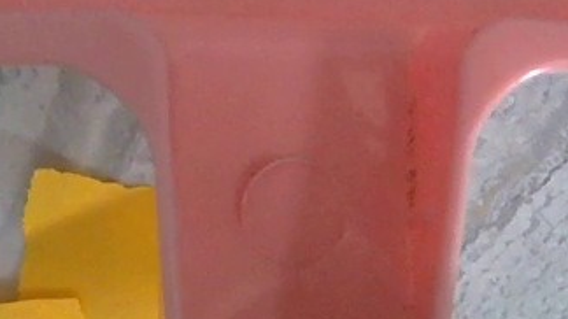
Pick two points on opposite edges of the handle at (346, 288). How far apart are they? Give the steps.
Real size ~ 2.4 cm
Endpoints: (165, 288), (451, 288)
Size in pixels = 451 - 165 = 286 px
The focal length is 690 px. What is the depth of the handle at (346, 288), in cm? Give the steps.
Distance from the camera = focal length * real size / size in pixels = 690 * 2.4 / 286 = 5.8 cm
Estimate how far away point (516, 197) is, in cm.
13.8
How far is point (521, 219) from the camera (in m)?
0.14
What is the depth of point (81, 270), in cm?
12.2
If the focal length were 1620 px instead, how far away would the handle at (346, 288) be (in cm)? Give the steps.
Distance from the camera = focal length * real size / size in pixels = 1620 * 2.4 / 286 = 13.6 cm
